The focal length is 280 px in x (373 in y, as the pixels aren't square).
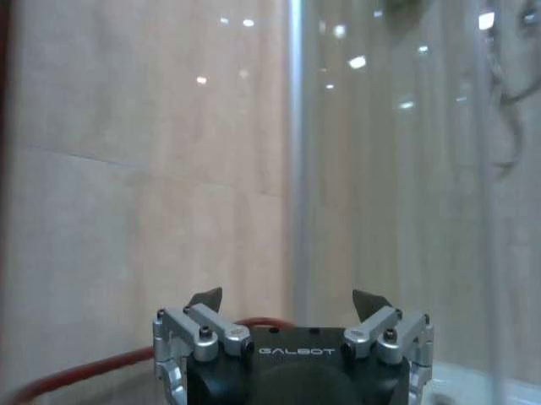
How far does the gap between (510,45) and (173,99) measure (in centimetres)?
125.7

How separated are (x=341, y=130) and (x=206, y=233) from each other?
0.53 m

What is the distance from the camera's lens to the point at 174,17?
414 millimetres

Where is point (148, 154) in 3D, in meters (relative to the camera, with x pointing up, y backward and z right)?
(0.054, -0.369, -0.170)

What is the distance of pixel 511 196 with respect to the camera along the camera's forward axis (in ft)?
3.24

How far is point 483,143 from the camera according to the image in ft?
3.44

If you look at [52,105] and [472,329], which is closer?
[52,105]

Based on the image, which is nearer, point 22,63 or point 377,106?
point 22,63

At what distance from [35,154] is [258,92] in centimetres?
34.9

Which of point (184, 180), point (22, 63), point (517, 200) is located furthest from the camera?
point (517, 200)

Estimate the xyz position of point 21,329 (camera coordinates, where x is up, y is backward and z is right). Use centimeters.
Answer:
(-9.4, -28.4, -26.2)

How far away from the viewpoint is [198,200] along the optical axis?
418mm

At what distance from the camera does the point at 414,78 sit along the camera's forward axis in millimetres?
1211

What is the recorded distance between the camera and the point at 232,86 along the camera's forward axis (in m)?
0.48

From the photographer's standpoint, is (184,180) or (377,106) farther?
(377,106)

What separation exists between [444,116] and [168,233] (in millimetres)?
1170

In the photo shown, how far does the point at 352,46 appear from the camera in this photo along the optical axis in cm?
89.8

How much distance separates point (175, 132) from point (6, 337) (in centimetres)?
25.2

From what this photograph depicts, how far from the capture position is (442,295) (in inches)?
42.21

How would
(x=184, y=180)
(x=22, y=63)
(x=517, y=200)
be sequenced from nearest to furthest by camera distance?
(x=22, y=63) < (x=184, y=180) < (x=517, y=200)

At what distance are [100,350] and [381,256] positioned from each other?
91.5 cm

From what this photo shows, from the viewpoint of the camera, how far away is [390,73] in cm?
126.4

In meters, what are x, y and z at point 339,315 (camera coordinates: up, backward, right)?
(-0.211, -0.719, 0.167)
